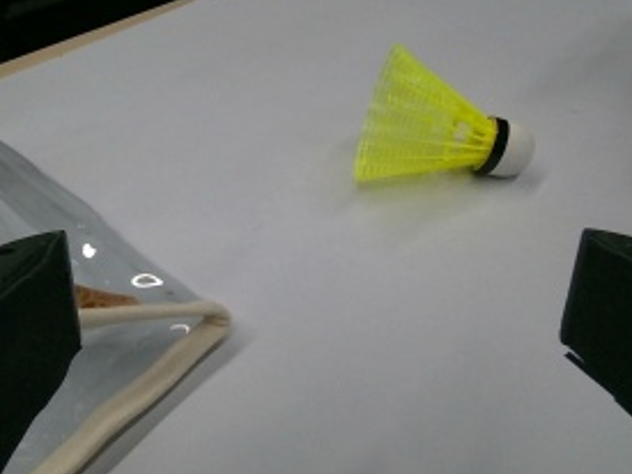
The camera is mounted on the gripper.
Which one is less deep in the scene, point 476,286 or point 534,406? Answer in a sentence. Point 476,286 and point 534,406 differ in depth, and the closer of them is point 534,406.
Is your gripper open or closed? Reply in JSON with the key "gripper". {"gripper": "open"}
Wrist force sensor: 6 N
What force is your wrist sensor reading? My wrist force sensor reads 6 N.
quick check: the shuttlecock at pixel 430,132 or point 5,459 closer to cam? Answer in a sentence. Measured from the camera, the closer of the shuttlecock at pixel 430,132 and point 5,459 is point 5,459.
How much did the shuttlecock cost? Can't tell from the photo.
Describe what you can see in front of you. A yellow shuttlecock with a white tip and a black band lies on its side on a pale, flat surface. At the left is part of a clear plastic item with beige edging, with something brown showing through or behind it. Two dark gripper fingers show at the left and right edges of the view.
